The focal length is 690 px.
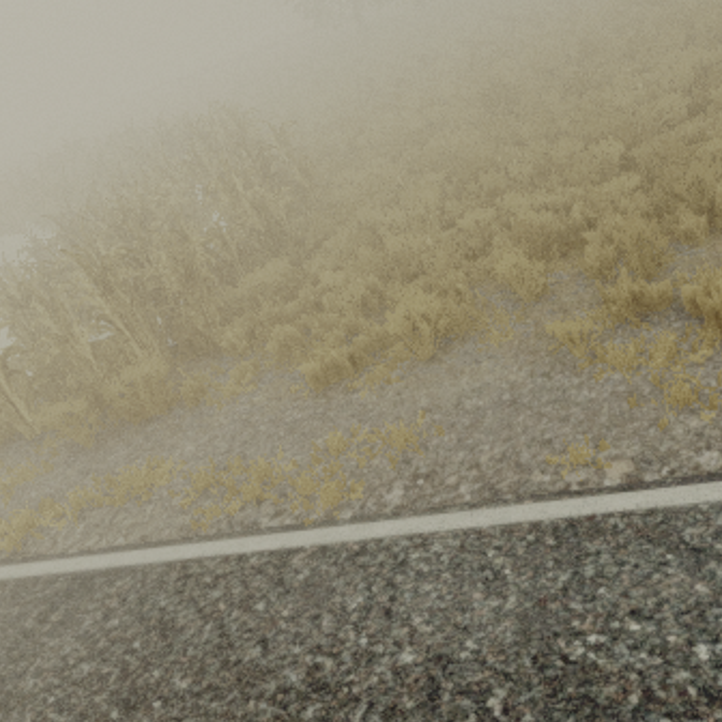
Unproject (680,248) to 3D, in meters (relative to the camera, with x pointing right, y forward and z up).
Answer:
(3.34, 6.73, 1.18)

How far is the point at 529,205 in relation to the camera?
29.7 ft

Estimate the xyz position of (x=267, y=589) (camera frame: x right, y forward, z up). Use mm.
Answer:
(-603, 5058, -1544)

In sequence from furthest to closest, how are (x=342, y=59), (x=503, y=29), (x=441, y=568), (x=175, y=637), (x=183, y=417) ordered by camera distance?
(x=342, y=59) → (x=503, y=29) → (x=183, y=417) → (x=175, y=637) → (x=441, y=568)

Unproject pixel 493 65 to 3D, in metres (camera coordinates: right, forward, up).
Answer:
(3.42, 16.72, 7.63)

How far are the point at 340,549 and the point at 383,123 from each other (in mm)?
12508

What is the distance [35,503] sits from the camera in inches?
313

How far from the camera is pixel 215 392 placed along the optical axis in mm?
8355

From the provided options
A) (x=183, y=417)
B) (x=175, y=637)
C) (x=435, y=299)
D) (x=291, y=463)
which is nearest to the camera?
(x=175, y=637)

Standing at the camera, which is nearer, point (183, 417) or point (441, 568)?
point (441, 568)

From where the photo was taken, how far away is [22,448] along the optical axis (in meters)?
9.31

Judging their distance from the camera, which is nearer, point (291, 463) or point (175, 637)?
point (175, 637)

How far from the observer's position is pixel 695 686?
3.20 meters

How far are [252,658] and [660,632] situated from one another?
2469 millimetres

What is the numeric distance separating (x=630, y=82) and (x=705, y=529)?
9.79m

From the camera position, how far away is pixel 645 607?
3.63 metres

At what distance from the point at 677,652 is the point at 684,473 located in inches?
53.3

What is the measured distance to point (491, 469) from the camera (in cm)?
529

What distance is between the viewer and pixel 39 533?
7.13 m

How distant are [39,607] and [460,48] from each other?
704 inches

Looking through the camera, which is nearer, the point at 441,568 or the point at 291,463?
the point at 441,568
